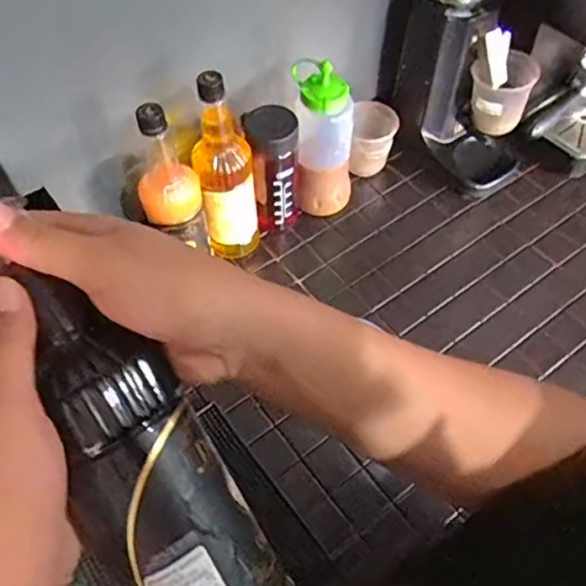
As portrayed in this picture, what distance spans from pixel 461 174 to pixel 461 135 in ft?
0.192

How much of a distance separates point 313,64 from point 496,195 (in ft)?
1.190

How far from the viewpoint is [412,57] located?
838mm

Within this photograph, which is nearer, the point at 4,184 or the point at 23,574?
the point at 23,574

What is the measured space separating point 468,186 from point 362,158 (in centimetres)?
16.9

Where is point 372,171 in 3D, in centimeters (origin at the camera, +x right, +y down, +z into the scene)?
(12.7, -19.6, 94.2)

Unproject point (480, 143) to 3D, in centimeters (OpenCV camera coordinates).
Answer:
(28.5, -22.8, 89.4)

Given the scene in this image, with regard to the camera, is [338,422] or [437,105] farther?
[437,105]

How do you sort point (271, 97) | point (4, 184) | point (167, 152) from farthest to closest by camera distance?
point (271, 97)
point (167, 152)
point (4, 184)

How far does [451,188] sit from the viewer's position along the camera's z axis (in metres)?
0.909

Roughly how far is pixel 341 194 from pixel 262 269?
0.541 ft

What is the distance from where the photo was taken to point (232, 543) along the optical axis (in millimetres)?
265

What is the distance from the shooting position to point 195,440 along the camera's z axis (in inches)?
10.75

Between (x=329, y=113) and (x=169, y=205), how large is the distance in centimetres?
23.9

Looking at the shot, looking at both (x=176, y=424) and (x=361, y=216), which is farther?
(x=361, y=216)

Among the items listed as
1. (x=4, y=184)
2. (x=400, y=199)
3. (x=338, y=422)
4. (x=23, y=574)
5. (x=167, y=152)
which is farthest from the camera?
(x=400, y=199)

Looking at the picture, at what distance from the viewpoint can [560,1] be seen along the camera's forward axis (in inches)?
32.43

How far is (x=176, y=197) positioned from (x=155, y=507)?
0.487 metres

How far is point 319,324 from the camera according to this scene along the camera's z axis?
28.0cm

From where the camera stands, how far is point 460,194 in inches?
35.84

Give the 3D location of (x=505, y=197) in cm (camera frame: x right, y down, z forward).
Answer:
(32.9, -14.8, 91.1)

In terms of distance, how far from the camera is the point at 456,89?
0.845 meters

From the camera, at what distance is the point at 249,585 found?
0.265 meters
